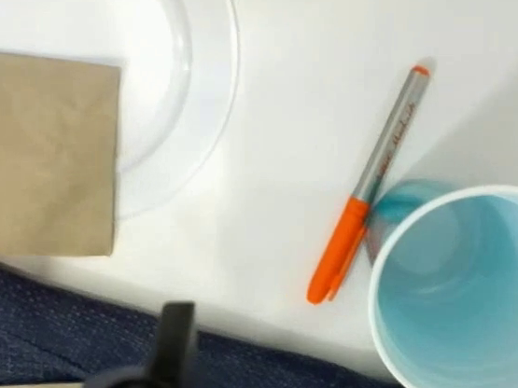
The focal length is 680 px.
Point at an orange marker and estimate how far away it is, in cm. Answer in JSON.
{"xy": [350, 226], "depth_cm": 37.9}
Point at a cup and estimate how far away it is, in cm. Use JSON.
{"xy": [487, 256], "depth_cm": 38.1}
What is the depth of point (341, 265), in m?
0.387
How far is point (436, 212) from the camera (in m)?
0.384
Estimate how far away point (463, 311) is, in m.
0.375
